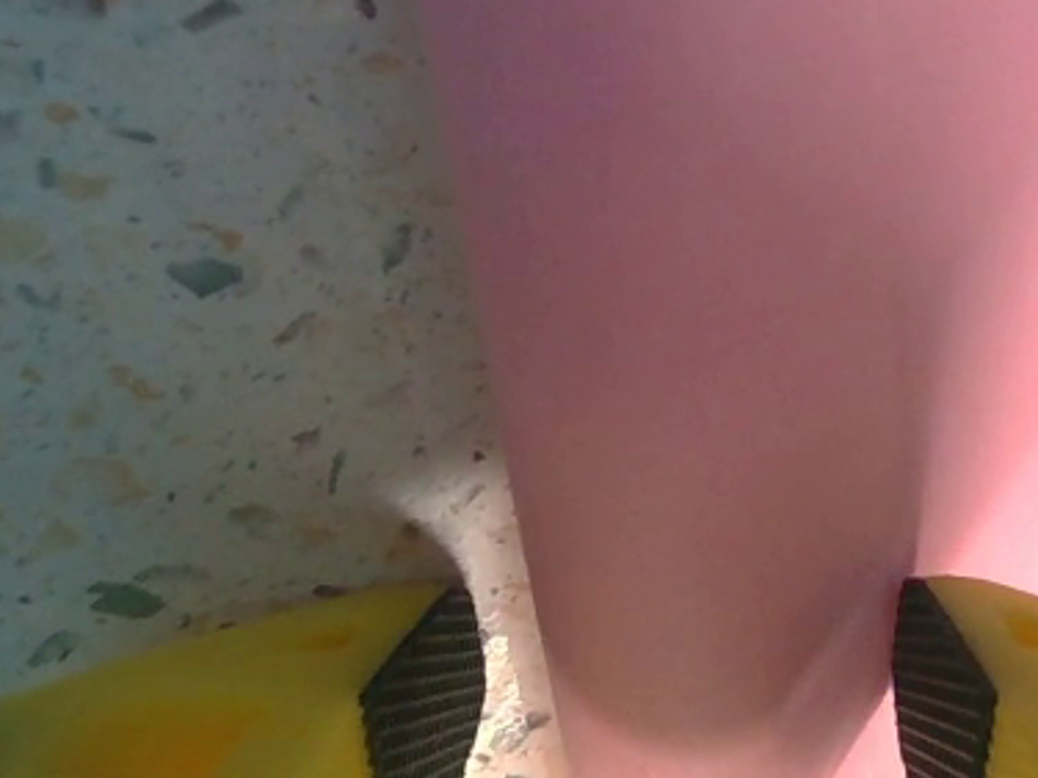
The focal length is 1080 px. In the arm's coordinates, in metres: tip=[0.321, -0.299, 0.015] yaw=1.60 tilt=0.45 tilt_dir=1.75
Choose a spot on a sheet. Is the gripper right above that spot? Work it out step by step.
Sheet: pixel (887, 122)
Going straight down, the gripper lands at: (659, 596)
Error right in the image ≈ 0.020 m
Error up in the image ≈ 0.041 m
Image right, in the arm's axes = (cos(yaw), sin(yaw)) = (cos(1.60), sin(1.60)) = (-0.029, 1.000)
Image up, in the arm's axes = (-sin(yaw), cos(yaw)) = (-1.000, -0.029)
Move = error right × image right + error up × image up = 0.020 × (-0.029, 1.000) + 0.041 × (-1.000, -0.029) = (-0.042, 0.019) m
Target = tip + move = (0.321, -0.299) + (-0.042, 0.019) = (0.279, -0.280) m
Length of the move = √((-0.042)² + 0.019²) = 0.046 m
Lined up (within 0.02 m)? 0.046 ≥ 0.02, so no
